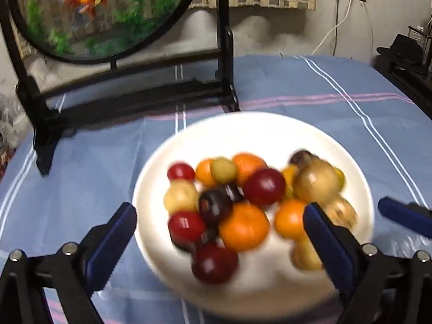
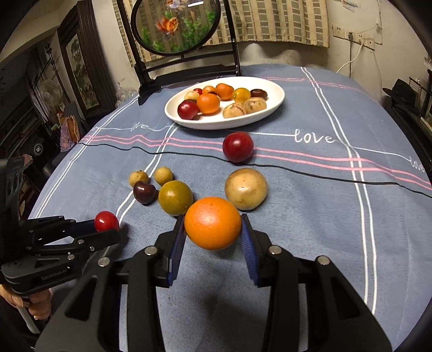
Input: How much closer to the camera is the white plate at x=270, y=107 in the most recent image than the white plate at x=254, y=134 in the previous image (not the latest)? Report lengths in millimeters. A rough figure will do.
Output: 49 millimetres
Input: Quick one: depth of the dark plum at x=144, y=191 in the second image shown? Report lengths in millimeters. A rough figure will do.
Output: 195 millimetres
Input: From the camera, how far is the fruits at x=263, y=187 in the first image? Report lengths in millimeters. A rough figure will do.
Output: 189 millimetres
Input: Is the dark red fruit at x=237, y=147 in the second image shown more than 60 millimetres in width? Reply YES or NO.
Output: NO
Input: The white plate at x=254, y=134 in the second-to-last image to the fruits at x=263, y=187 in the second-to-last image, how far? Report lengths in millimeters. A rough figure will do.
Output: 117 millimetres
